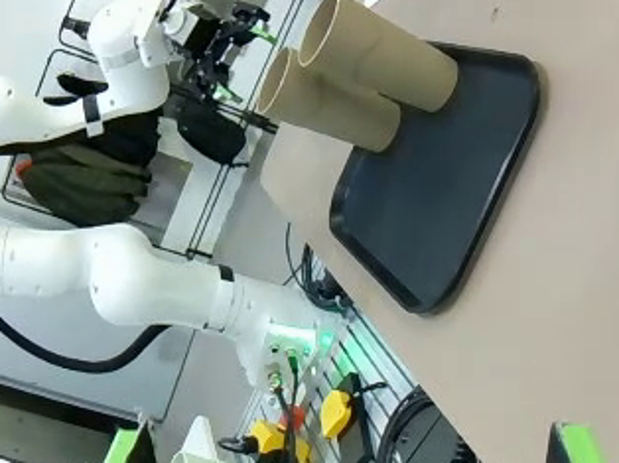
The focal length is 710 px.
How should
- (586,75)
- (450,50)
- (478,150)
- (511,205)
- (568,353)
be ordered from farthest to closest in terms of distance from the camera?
(450,50)
(478,150)
(511,205)
(586,75)
(568,353)

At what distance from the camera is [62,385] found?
454.8 centimetres

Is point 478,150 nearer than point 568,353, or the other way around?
point 568,353

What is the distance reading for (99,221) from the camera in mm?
4340

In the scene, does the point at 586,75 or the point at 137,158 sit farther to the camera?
the point at 137,158

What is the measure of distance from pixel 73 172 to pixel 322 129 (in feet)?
11.907

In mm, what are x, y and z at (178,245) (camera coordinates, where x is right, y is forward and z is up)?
(-894, 4813, -93)

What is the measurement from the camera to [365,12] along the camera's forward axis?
27.52 inches

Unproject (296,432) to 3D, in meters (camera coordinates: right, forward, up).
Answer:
(-0.022, 1.111, -0.321)

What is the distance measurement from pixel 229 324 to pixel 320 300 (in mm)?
156

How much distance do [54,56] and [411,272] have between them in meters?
3.996

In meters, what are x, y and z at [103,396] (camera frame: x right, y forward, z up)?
(-1.414, 4.662, -1.126)

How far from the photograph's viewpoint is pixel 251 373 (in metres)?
1.192

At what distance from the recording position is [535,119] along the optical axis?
599mm

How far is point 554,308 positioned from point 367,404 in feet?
1.730

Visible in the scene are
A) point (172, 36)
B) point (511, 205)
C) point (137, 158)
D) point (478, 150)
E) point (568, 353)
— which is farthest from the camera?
point (137, 158)

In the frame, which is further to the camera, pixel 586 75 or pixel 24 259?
pixel 24 259

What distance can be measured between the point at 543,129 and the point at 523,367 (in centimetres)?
20.9

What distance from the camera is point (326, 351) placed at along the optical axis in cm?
114.8

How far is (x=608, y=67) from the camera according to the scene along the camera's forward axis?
1.739 feet

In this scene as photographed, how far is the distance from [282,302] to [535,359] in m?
0.701

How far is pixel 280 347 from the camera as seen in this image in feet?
3.806

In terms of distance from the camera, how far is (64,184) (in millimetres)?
4166
